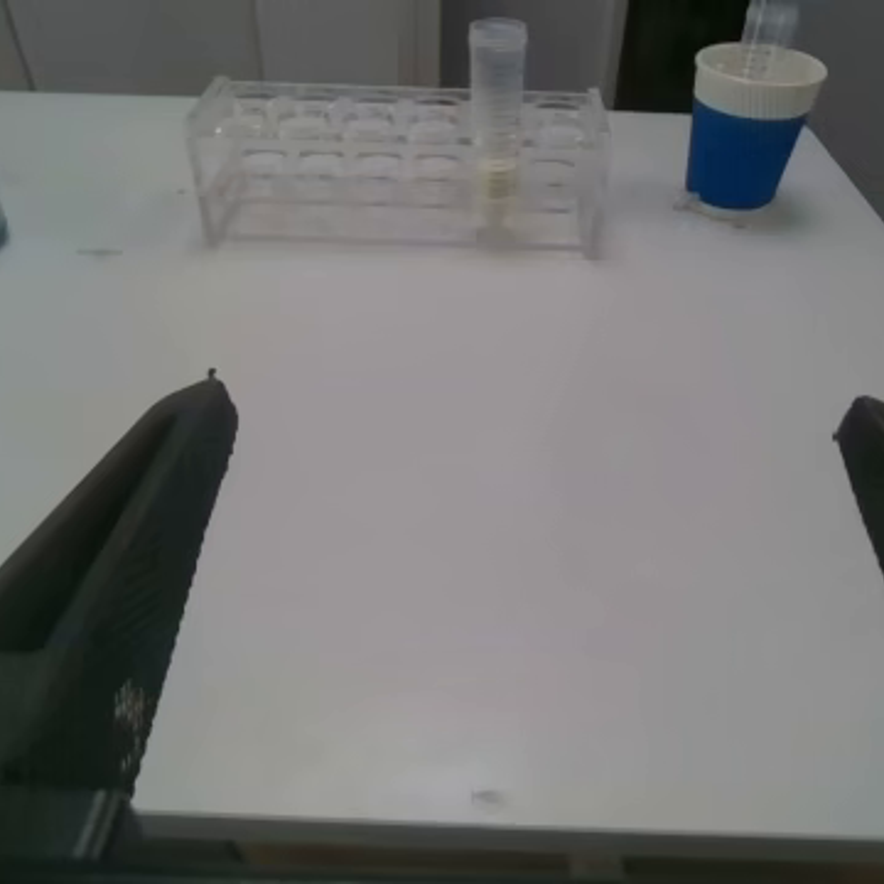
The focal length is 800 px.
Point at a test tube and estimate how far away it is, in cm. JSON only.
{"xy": [494, 52], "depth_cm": 42.7}
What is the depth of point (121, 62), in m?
1.33
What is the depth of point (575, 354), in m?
0.41
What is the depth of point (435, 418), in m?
0.37
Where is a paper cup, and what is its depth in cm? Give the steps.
Position in the image: (752, 111)
Opposite edges: (692, 127), (795, 136)
Apparent span = sqrt((795 - 692)**2 + (136 - 127)**2) = 103 px
Actual span ~ 6.2 cm
Depth = focal length * actual span / apparent span = 800 * 6.2 / 103 = 48.2 cm
